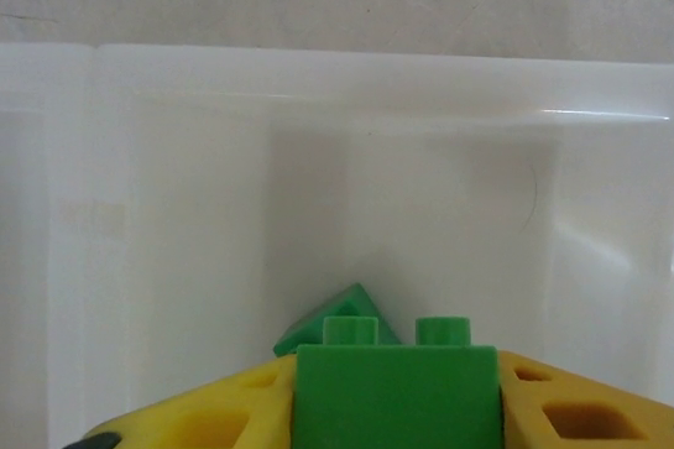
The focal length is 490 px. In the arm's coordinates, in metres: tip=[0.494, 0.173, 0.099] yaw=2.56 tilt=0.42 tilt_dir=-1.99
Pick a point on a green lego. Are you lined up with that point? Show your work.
Green lego: pixel (391, 418)
Where the gripper would land: (395, 380)
Offset right in the image ≈ 0.001 m
Offset up in the image ≈ 0.002 m
Image right, in the arm's axes = (cos(yaw), sin(yaw)) = (cos(2.56), sin(2.56)) = (-0.836, 0.549)
Image up, in the arm's axes = (-sin(yaw), cos(yaw)) = (-0.549, -0.836)
Move = offset right × image right + offset up × image up = 0.001 × (-0.836, 0.549) + 0.002 × (-0.549, -0.836) = (-0.002, -0.001) m
Goal = tip + move = (0.494, 0.173) + (-0.002, -0.001) = (0.492, 0.172) m
Distance to move = √((-0.002)² + (-0.001)²) = 0.002 m
Lined up (within 0.02 m)? 0.002 < 0.02, so yes
